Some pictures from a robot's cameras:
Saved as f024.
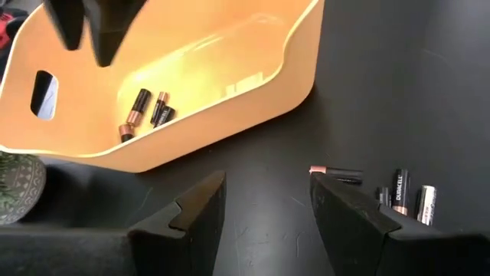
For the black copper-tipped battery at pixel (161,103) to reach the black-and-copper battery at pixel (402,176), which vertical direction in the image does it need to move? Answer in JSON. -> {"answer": "down"}
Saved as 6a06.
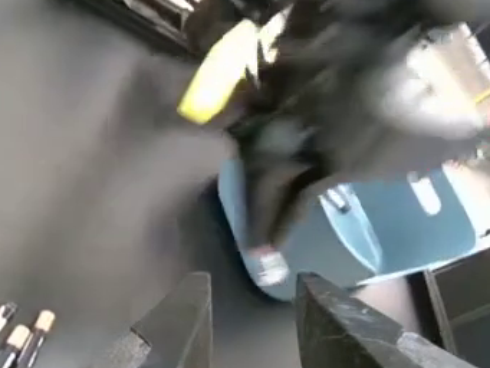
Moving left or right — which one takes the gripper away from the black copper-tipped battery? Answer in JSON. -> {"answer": "right"}
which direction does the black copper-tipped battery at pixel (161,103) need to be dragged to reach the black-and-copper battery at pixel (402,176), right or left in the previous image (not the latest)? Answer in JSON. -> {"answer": "right"}
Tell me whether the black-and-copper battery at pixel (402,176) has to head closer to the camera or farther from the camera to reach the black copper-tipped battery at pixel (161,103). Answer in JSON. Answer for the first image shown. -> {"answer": "farther"}
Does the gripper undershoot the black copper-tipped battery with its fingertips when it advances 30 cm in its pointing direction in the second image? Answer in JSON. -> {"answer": false}
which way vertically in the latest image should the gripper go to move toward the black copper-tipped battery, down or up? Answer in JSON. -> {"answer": "down"}
